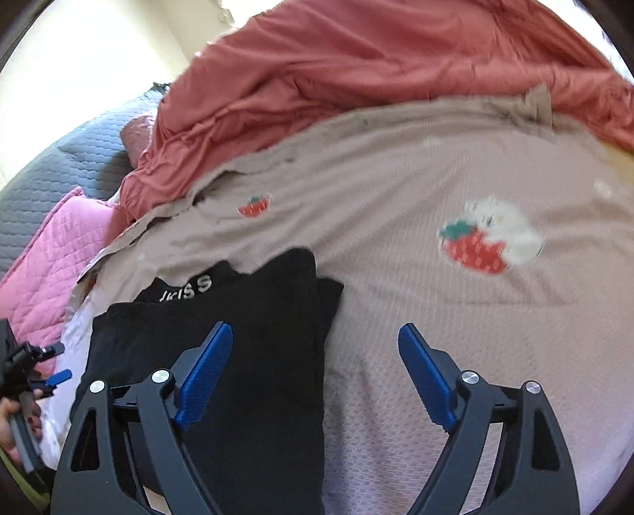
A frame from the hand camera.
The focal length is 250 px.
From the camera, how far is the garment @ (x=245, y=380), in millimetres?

Looks like 151 millimetres.

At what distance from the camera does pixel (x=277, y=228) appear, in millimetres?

That's 298 millimetres.

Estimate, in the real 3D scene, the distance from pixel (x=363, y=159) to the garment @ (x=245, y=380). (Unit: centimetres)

Best guess: 31.0 centimetres.

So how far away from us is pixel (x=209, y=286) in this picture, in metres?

The depth is 0.268 metres.

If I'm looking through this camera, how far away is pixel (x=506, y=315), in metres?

Roughly 0.128 metres from the viewpoint.

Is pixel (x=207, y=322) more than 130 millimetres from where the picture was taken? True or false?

true

